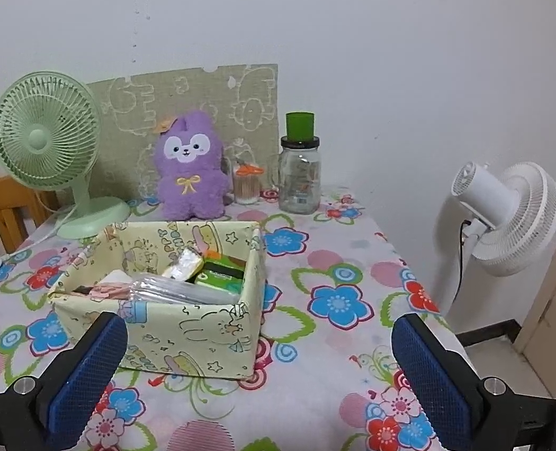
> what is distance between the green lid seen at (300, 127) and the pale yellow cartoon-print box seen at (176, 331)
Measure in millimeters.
roughly 417 mm
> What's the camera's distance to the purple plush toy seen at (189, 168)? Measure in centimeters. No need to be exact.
Close to 57 cm.
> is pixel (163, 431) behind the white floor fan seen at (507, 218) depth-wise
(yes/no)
no
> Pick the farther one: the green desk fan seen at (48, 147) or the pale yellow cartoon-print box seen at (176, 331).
The green desk fan is deeper.
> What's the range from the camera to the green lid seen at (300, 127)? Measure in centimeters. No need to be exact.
The depth is 55 cm.
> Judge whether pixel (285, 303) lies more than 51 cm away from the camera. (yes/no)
no
